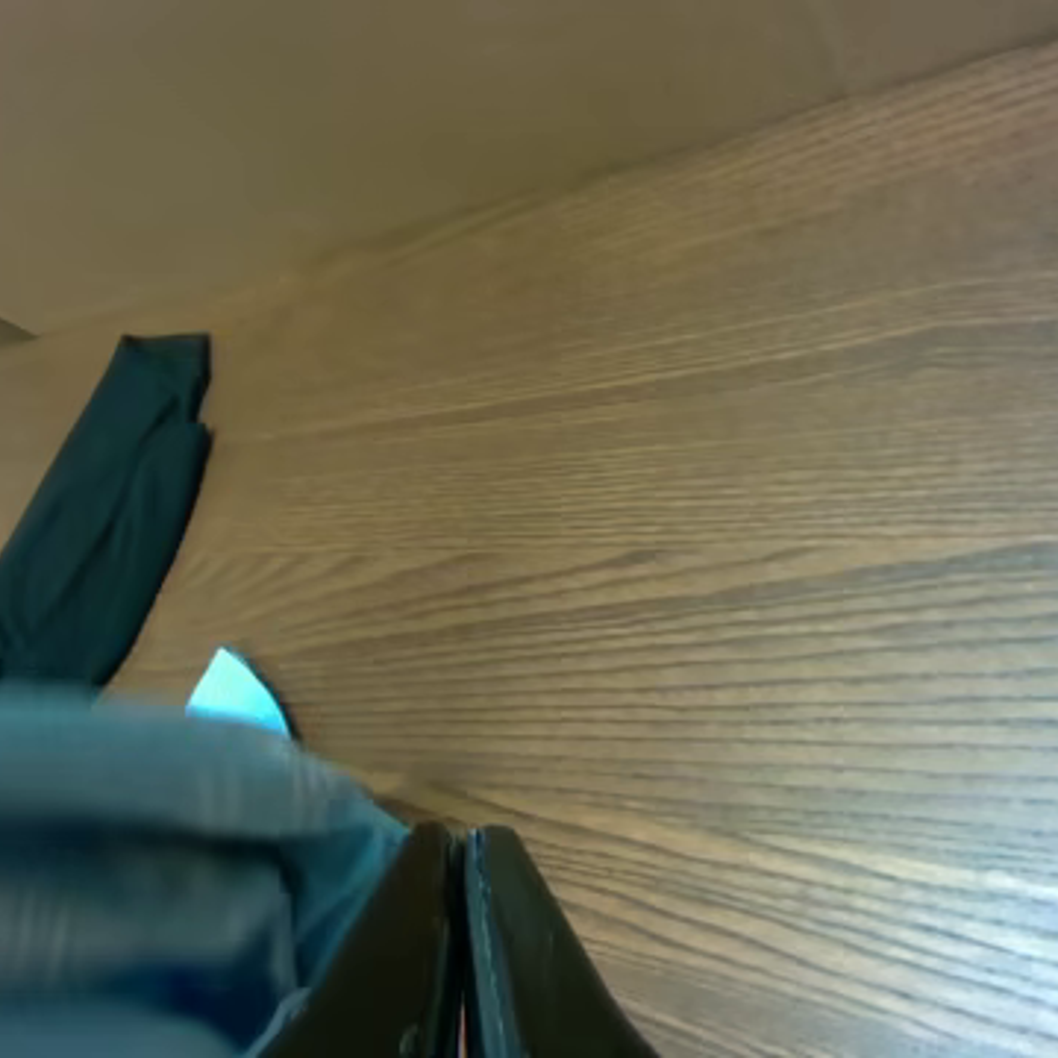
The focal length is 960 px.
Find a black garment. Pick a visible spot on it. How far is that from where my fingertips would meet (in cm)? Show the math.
Where the fingertips would meet: pixel (456, 874), depth ≈ 9.5 cm
Black garment: pixel (45, 630), depth ≈ 70.0 cm
Forward = object depth − fingertip depth = 70.0 − 9.5 = 60.5 cm
Right of the fingertips ≈ -30.4 cm
Down from the fingertips ≈ 4.3 cm
Distance = √(forward² + right² + down²) = √(60.5² + (-30.4)² + 4.3²) = 67.8 cm
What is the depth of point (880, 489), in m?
0.392
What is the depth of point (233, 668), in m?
0.562
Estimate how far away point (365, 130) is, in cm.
58.5
